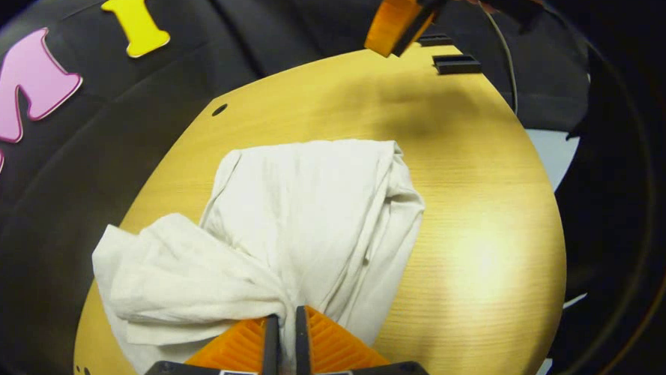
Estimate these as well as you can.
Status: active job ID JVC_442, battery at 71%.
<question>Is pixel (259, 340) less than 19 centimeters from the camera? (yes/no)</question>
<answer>Yes.</answer>
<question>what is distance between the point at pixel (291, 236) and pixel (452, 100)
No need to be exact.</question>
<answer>30 centimeters.</answer>
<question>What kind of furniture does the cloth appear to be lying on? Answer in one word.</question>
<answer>Table</answer>
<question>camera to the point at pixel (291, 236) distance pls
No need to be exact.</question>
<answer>15 centimeters.</answer>
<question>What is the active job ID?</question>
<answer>JVC_442</answer>
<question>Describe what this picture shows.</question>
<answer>A gripper with orange fingers is pinching a piece of pale fabric on a wooden surface, with another orange gripper tip near the top and colourful letters on a dark background.</answer>
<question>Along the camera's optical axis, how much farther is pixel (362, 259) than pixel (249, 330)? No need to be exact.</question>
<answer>6 centimeters.</answer>
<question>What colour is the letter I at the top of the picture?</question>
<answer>Yellow</answer>
